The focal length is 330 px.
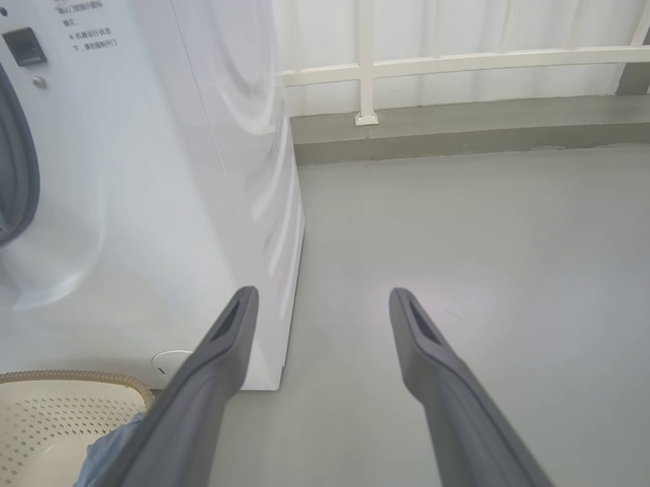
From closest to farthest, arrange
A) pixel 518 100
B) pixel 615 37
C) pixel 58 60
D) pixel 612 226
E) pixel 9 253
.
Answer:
pixel 58 60 → pixel 9 253 → pixel 612 226 → pixel 615 37 → pixel 518 100

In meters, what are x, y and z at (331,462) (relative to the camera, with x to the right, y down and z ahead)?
(0.008, 0.285, 0.412)

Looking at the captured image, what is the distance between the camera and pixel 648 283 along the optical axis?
1.929 feet

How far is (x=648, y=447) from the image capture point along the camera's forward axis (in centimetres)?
38.2

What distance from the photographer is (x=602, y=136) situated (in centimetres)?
101.6

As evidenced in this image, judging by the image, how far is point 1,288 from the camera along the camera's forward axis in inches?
14.81

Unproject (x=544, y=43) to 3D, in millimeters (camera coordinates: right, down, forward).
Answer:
(656, -598, 1038)

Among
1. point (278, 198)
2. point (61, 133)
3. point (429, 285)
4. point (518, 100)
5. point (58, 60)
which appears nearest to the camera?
point (58, 60)

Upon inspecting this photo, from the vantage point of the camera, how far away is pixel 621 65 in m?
1.122

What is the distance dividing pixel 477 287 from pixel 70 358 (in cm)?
67.3

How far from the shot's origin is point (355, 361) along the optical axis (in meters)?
0.528

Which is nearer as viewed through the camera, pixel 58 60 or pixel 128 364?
pixel 58 60

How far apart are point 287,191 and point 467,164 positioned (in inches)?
25.52

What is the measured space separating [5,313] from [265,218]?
1.124 feet

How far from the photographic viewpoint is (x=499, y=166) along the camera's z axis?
0.989 metres

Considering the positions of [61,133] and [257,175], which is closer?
[61,133]

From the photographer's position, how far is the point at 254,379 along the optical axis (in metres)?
0.450

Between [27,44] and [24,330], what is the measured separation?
356mm

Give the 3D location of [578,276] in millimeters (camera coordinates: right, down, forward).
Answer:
(468, 62, 619)

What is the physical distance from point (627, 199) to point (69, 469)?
1.226 meters

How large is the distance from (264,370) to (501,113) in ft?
3.690

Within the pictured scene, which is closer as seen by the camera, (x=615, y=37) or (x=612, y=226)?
(x=612, y=226)

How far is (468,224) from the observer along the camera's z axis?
0.785m
